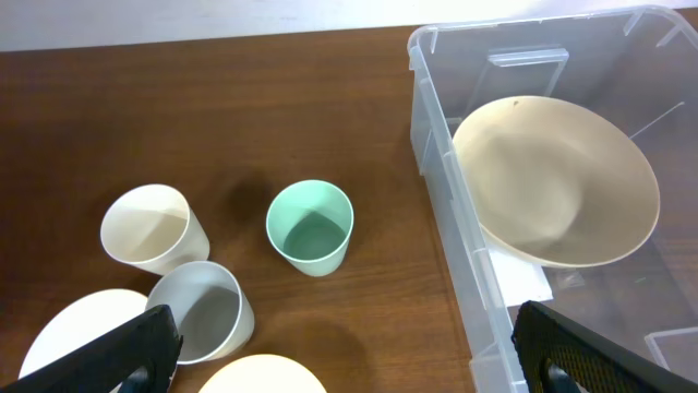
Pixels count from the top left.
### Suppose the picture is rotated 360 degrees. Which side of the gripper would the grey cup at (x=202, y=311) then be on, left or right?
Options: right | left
left

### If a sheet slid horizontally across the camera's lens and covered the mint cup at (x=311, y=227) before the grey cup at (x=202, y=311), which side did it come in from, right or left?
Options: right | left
right

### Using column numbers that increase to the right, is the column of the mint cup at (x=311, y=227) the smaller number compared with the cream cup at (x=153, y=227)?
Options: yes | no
no

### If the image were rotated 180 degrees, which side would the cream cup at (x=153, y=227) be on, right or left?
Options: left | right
right

